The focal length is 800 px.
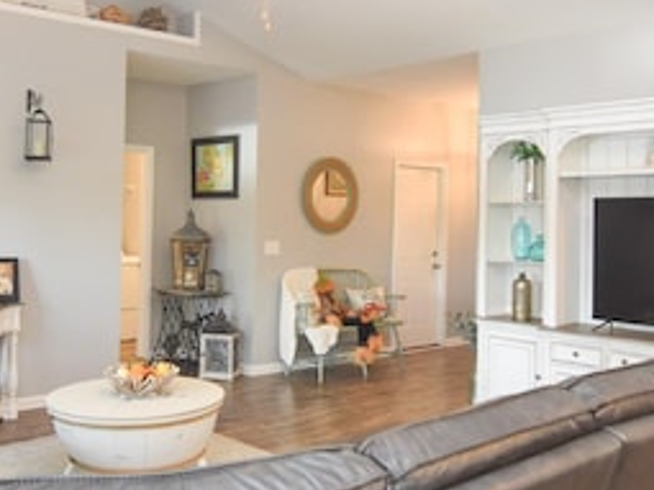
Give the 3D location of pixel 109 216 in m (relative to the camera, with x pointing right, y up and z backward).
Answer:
(-1.61, 0.21, -5.76)

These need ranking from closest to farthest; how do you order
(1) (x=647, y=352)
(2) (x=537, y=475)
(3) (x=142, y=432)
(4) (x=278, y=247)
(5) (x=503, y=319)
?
(2) (x=537, y=475), (3) (x=142, y=432), (1) (x=647, y=352), (5) (x=503, y=319), (4) (x=278, y=247)

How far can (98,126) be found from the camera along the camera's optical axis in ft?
18.6

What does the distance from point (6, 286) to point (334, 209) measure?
3.17m

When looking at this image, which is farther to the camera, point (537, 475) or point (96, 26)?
point (96, 26)

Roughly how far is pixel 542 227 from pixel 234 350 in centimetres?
283

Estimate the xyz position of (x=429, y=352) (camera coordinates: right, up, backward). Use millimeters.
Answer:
(1008, -1063, -8108)

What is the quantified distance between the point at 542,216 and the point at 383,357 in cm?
281

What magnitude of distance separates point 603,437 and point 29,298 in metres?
4.36

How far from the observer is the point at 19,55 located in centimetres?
528

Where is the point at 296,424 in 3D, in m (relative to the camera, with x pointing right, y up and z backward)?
(-0.21, -1.17, -5.30)

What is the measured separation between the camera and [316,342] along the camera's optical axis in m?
6.59

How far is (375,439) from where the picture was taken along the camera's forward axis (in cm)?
170

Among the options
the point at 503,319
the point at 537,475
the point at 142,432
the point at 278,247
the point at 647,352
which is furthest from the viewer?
the point at 278,247

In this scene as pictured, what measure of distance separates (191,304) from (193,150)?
1.44 m

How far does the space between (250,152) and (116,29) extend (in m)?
1.60

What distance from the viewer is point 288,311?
22.5ft

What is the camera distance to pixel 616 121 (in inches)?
181

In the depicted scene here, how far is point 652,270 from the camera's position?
4.65 m

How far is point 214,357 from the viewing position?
6.64 meters

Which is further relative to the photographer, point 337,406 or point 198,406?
point 337,406

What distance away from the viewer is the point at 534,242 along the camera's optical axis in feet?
17.3
